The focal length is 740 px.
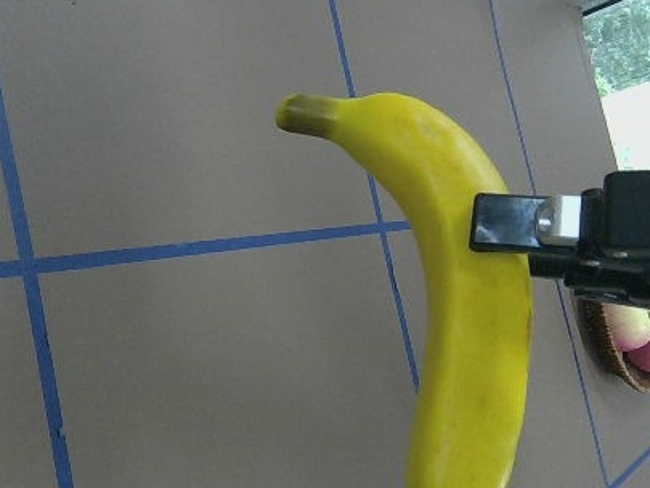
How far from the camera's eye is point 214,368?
21.80 inches

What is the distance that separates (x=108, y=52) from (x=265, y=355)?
0.863 feet

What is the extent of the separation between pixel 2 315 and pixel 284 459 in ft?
0.846

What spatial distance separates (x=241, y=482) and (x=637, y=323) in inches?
29.30

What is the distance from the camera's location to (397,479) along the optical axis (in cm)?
69.8

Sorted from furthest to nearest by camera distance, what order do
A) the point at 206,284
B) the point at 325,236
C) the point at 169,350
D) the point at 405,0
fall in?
1. the point at 405,0
2. the point at 325,236
3. the point at 206,284
4. the point at 169,350

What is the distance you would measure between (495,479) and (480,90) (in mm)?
786

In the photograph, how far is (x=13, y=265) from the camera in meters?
0.447

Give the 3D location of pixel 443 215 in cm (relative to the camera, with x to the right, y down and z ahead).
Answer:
(5.1, -1.2, 32.5)

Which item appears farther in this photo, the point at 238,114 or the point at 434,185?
the point at 238,114

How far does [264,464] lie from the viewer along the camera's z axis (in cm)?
57.2

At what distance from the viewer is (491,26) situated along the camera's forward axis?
109.0 cm

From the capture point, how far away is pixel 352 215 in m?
0.729

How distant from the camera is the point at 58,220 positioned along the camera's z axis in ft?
1.567

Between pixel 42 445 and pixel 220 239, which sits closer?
pixel 42 445

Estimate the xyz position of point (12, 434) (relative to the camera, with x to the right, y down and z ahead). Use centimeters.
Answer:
(-18.2, 11.0, 42.5)

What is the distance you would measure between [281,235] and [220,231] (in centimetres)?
7.1

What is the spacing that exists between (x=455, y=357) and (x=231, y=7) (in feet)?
1.474

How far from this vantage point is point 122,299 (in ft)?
1.653

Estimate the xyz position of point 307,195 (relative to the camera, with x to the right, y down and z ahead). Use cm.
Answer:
(-1.6, -4.5, 68.2)

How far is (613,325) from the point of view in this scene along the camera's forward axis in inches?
43.21

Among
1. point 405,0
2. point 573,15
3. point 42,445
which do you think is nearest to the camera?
point 42,445

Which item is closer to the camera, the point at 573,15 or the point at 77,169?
the point at 77,169
